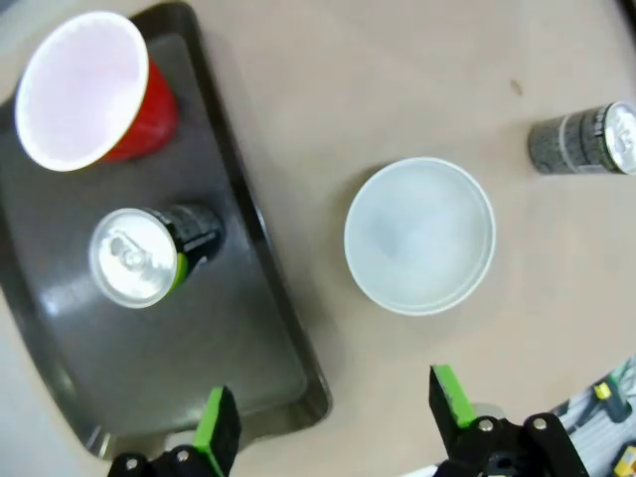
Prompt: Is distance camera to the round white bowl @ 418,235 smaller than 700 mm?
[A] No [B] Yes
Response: [B]

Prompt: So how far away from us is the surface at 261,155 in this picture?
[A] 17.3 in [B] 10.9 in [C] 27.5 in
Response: [B]

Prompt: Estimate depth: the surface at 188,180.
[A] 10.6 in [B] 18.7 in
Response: [A]

